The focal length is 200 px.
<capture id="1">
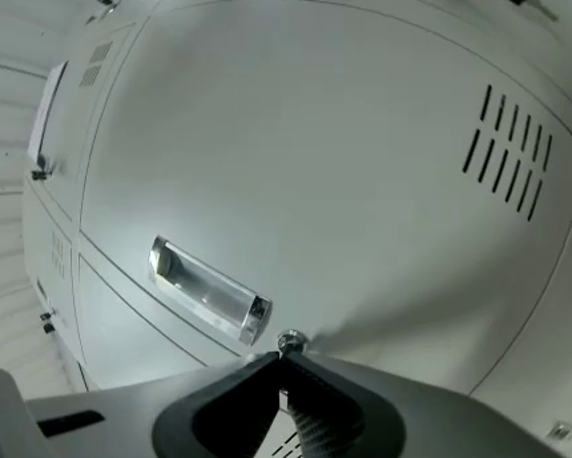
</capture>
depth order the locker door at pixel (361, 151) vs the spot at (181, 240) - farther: spot at (181, 240)
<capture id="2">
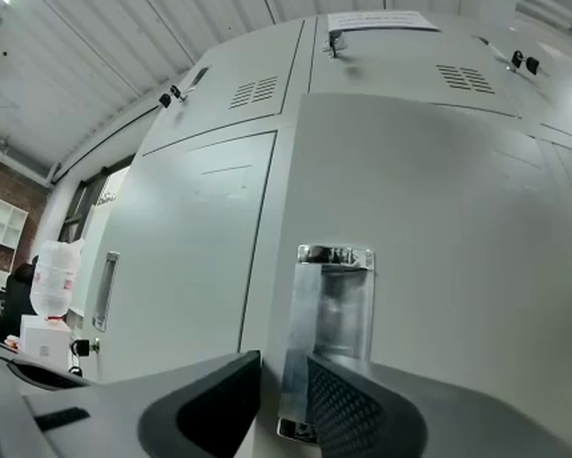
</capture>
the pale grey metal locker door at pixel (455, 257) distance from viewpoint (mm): 110
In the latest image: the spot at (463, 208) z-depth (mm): 119
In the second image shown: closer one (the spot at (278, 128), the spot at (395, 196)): spot at (395, 196)
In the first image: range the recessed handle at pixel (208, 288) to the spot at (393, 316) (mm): 125
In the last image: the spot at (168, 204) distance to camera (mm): 228
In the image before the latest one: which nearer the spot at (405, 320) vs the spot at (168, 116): spot at (405, 320)
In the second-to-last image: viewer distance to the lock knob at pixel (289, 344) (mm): 118
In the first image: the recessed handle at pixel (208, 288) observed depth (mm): 135
